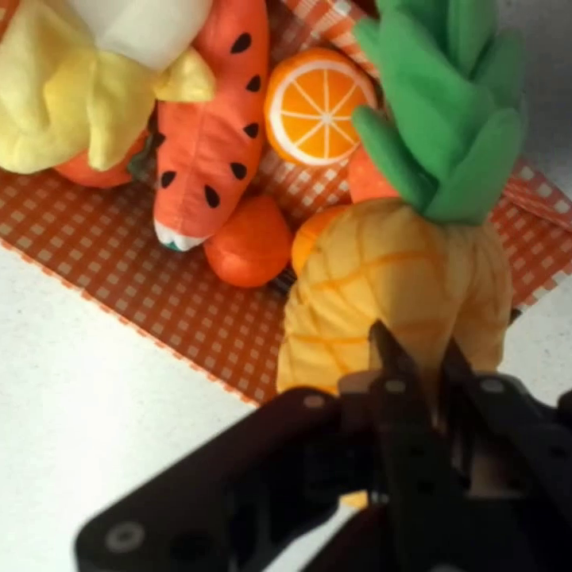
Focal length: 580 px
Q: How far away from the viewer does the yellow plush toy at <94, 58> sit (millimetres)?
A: about 231 millimetres
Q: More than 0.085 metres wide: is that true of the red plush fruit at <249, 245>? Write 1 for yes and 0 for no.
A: 0
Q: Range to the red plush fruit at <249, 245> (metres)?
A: about 0.307 metres
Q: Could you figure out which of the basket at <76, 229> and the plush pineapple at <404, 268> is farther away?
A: the basket
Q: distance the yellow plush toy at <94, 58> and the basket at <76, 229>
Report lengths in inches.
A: about 3.7 inches
